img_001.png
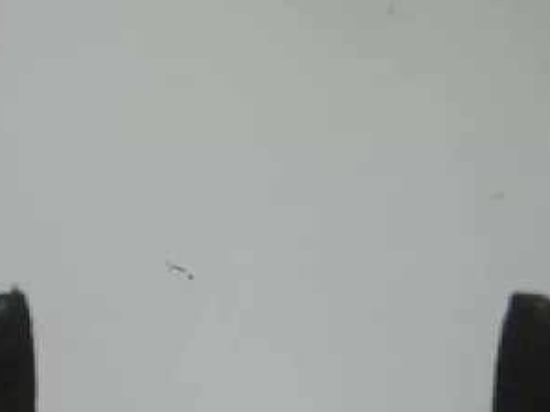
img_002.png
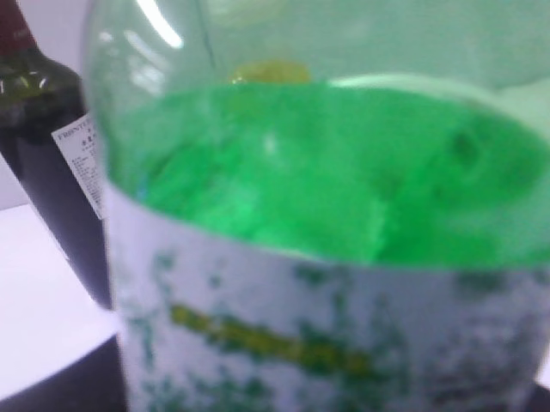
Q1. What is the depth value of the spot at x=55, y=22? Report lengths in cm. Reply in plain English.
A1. The distance between the lens and the spot at x=55, y=22 is 36.3 centimetres.

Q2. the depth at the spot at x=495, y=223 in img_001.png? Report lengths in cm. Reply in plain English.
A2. The spot at x=495, y=223 in img_001.png lies at roughly 40.2 centimetres from the camera.

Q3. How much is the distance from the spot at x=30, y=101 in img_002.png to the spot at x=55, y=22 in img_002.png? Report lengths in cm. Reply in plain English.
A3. Going straight from the spot at x=30, y=101 in img_002.png to the spot at x=55, y=22 in img_002.png covers 19.0 centimetres.

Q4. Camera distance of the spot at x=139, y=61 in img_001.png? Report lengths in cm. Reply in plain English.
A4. From the lens, the spot at x=139, y=61 in img_001.png is about 47.9 centimetres away.

